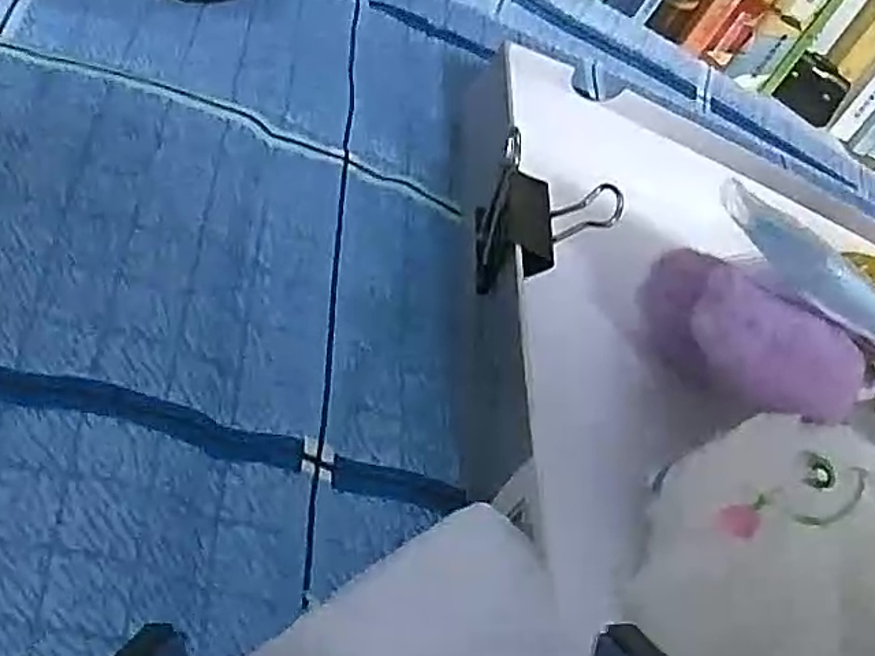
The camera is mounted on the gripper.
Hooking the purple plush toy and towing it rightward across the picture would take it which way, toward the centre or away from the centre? Away from the centre
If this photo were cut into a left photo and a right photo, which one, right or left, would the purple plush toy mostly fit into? Right
